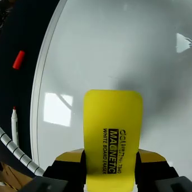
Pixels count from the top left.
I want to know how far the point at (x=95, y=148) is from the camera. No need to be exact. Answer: 9 cm
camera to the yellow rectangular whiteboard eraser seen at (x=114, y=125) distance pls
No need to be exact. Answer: 9 cm
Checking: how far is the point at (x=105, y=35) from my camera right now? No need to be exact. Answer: 19 cm
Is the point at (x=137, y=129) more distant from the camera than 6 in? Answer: no
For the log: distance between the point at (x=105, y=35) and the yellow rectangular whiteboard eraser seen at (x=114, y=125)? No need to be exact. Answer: 16 cm
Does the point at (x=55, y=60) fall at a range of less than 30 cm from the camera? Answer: yes
